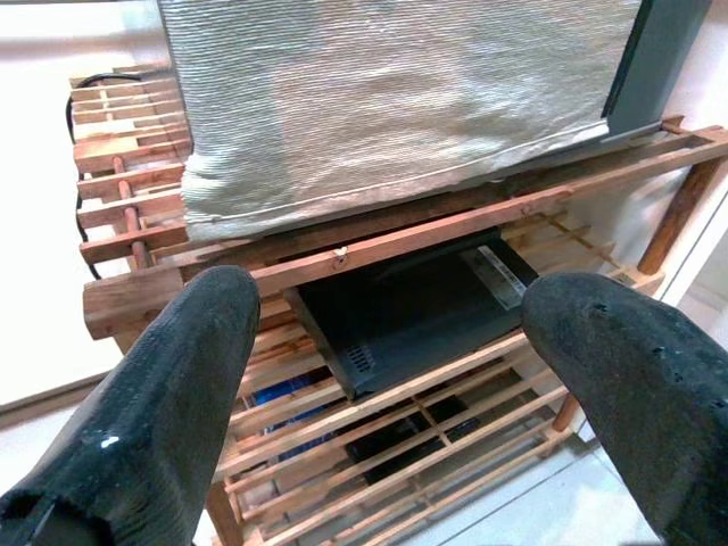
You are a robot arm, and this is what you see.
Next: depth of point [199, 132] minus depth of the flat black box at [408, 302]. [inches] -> -9.2
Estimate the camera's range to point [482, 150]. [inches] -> 12.4
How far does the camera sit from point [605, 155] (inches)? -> 16.4
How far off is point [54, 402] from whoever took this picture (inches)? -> 35.3
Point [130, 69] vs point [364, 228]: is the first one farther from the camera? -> yep
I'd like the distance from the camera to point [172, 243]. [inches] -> 12.2
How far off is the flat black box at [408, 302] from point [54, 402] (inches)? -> 31.9
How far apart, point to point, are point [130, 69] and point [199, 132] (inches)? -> 17.3
